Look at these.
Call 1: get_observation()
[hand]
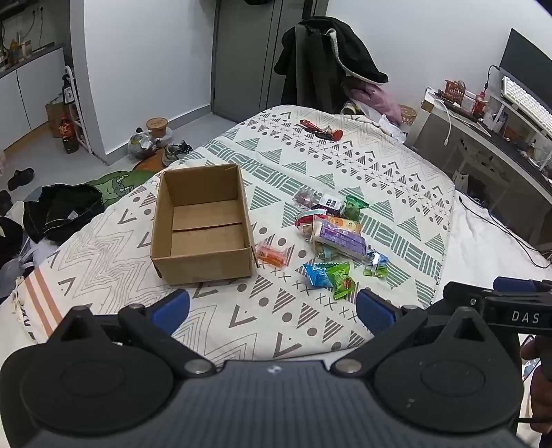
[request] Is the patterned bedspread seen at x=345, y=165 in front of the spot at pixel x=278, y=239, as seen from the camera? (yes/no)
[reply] no
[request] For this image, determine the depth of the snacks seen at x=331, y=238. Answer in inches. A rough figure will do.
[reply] 17
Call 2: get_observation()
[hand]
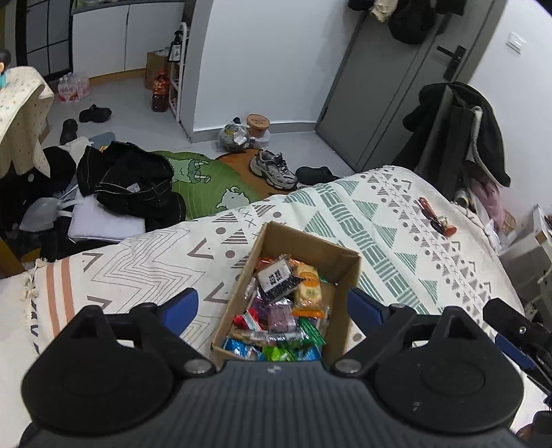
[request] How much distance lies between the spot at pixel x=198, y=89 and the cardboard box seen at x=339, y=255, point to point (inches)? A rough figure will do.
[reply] 44
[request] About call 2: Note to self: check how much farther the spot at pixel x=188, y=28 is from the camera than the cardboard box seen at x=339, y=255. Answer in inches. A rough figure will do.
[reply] 25
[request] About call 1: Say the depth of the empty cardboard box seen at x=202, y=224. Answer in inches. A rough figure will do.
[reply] 19
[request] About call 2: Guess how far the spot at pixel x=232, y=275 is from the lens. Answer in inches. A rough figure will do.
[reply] 16
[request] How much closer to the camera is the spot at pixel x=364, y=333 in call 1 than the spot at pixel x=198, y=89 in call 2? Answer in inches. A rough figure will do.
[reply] 28
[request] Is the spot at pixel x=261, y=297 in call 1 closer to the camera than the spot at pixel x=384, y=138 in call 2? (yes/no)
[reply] yes
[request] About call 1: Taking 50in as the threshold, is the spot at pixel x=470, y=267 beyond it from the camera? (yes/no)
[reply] no
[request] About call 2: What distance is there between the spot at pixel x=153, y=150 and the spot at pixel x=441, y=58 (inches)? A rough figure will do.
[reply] 61
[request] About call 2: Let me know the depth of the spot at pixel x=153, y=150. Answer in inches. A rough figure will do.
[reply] 47
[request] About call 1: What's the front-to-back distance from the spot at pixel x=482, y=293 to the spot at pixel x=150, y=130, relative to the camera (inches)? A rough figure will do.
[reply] 46
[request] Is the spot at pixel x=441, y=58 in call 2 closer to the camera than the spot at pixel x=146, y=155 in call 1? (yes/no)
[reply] yes
